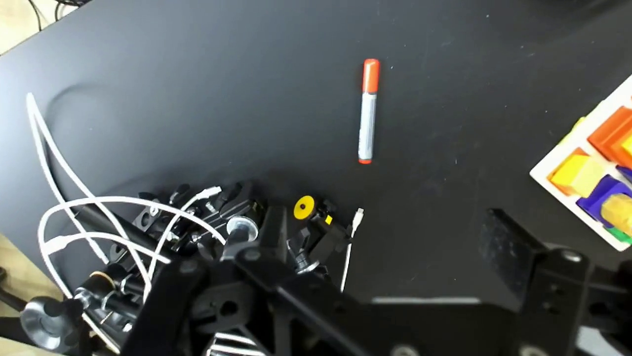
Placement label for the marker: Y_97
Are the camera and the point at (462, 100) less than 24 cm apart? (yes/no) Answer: no
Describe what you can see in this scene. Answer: A dark tabletop holds a marker lying by itself near the middle, with a jumble of black hardware and white cables at the lower left. At the right edge is part of a white container with brightly coloured pieces in it. Black gripper parts show along the bottom of the view.
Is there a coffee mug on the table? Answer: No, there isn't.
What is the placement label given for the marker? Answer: Y_97
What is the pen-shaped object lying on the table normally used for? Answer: It is normally used for writing or drawing.
